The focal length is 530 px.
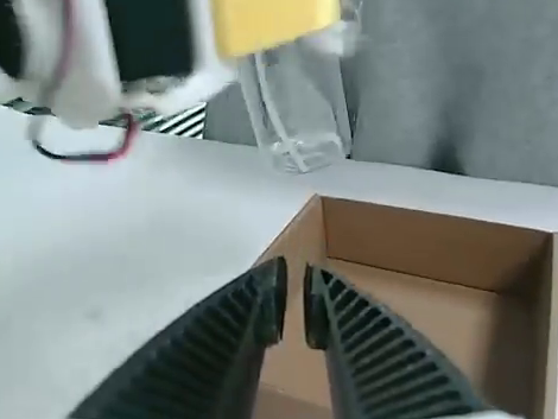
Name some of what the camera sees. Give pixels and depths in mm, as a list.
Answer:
- box (436, 249): 317 mm

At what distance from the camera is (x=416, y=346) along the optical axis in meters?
0.099

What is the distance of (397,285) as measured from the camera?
13.00 inches

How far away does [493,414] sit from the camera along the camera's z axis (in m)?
0.079

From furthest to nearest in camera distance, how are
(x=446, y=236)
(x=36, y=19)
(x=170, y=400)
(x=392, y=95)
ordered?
(x=392, y=95) → (x=446, y=236) → (x=36, y=19) → (x=170, y=400)

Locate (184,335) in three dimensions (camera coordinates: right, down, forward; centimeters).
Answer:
(-1.8, 2.4, 10.4)

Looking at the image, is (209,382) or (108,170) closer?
(209,382)

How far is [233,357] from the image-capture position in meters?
0.101

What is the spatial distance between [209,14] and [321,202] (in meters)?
0.204

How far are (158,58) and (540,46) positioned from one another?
32.9 cm

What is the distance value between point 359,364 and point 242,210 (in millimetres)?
362

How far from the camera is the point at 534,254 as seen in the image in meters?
0.291

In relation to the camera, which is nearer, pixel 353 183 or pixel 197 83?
pixel 197 83

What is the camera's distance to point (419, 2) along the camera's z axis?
1.281 feet

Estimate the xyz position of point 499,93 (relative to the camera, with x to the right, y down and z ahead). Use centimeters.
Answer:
(17.1, -9.0, 40.1)

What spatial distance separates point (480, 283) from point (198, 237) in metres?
0.215

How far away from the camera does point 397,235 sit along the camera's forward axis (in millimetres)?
324

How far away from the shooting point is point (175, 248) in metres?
0.415
